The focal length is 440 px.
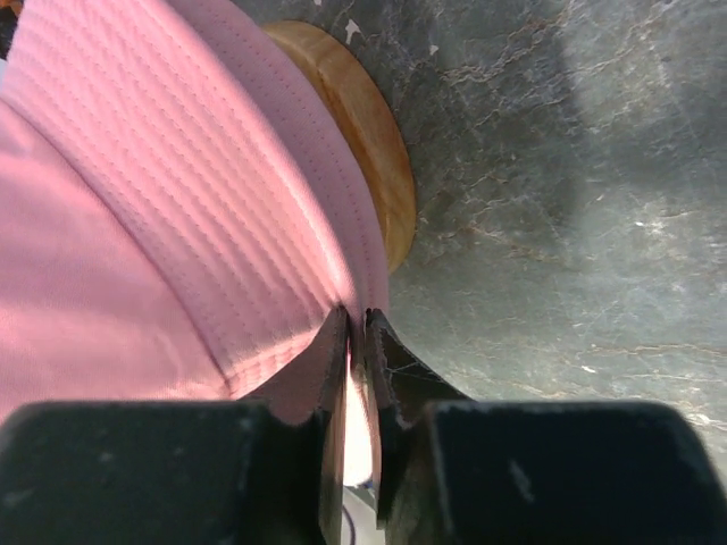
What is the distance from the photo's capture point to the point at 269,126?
0.120m

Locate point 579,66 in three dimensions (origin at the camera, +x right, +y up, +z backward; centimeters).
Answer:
(6.6, 6.3, -13.3)

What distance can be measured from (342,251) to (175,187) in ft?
0.179

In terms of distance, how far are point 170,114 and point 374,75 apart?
10.2 centimetres

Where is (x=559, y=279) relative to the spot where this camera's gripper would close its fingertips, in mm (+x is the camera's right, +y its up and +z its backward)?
(80, 14, -27)

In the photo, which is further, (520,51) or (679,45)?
(520,51)

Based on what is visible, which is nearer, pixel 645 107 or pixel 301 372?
pixel 301 372

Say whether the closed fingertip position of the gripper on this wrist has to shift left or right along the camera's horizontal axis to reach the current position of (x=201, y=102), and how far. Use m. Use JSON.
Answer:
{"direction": "left", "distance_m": 0.043}

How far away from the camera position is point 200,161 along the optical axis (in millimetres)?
130

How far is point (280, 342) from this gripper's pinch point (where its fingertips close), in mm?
27

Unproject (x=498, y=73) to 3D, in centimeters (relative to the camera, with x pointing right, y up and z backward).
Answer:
(4.7, 7.0, -15.4)

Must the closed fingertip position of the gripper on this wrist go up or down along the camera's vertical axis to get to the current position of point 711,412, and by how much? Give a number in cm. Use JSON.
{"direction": "down", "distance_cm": 3.3}

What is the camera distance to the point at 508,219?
0.595 ft

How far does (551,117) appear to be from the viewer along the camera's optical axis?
0.147 m

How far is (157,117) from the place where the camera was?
126mm

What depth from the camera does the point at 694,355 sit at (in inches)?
5.93

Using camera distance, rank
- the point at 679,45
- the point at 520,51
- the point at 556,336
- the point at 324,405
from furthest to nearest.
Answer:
the point at 556,336 > the point at 520,51 > the point at 679,45 > the point at 324,405

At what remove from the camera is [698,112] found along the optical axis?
11.7 cm

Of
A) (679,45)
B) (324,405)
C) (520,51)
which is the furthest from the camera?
(520,51)

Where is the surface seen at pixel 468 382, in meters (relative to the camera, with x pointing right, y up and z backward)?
(0.062, -0.063, -0.259)

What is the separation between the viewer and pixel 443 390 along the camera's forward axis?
0.082 m

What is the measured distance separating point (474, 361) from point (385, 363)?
0.162 m

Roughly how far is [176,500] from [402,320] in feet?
0.832

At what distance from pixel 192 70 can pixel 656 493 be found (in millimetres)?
130

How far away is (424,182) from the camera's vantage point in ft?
0.678

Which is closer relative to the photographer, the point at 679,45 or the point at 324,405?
the point at 324,405
